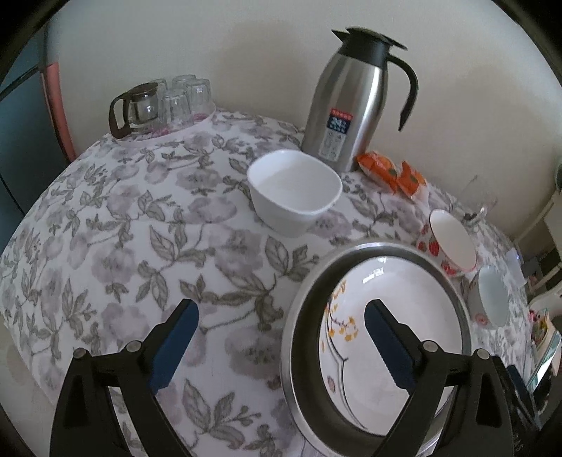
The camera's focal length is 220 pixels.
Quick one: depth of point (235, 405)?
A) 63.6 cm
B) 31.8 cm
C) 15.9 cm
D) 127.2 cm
C)
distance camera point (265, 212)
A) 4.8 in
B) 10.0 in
B)
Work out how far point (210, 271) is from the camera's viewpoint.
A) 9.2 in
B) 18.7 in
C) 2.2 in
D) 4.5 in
A)
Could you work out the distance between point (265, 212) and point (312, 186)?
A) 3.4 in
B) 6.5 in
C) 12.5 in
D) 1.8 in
A)
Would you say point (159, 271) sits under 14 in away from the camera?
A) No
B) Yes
B)
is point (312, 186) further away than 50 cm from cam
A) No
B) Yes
A)
